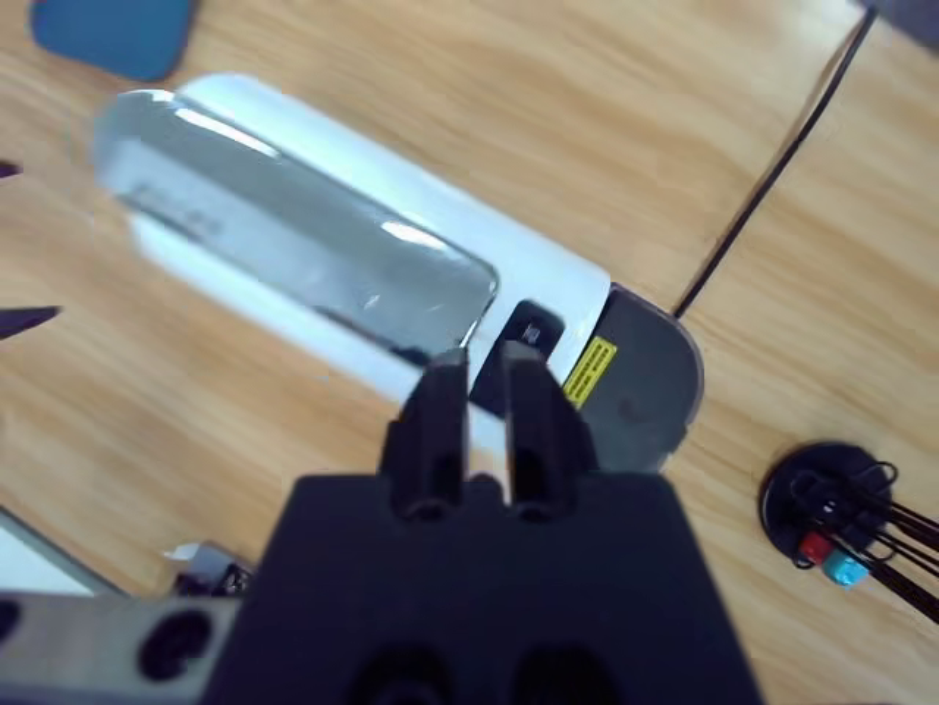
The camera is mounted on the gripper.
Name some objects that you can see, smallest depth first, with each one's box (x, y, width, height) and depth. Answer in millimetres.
white laminator machine: [94, 73, 609, 398], 168 mm
blue plastic object: [823, 549, 46, 40], 314 mm
black round cable holder: [759, 441, 137, 127], 365 mm
blue plastic object: [31, 0, 166, 81], 380 mm
small black electronic part: [169, 543, 86, 55], 423 mm

